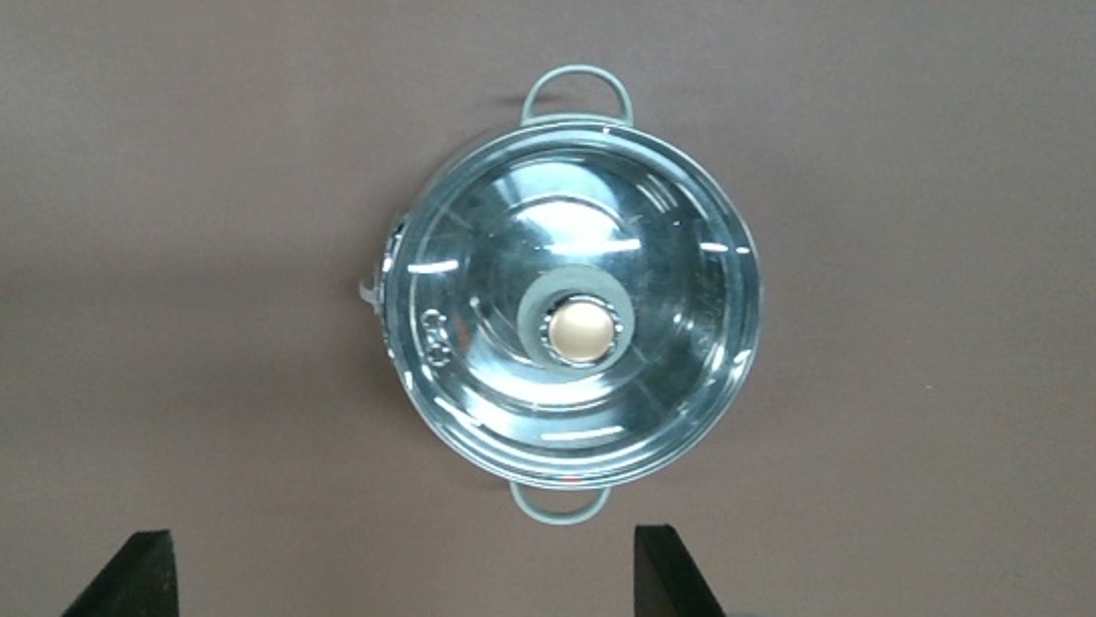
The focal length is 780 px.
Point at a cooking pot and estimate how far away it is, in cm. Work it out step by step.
Location: (566, 290)
Edge pixels: (437, 433), (707, 174)
Size in pixels = √((707 − 437)² + (433 − 174)²) = 374 px
Physical size ≈ 23.8 cm
Depth = focal length × physical size ÷ size in pixels = 780 × 23.8 ÷ 374 = 49.6 cm
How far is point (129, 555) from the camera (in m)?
0.136
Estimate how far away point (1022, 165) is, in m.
0.607
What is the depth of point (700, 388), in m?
0.517
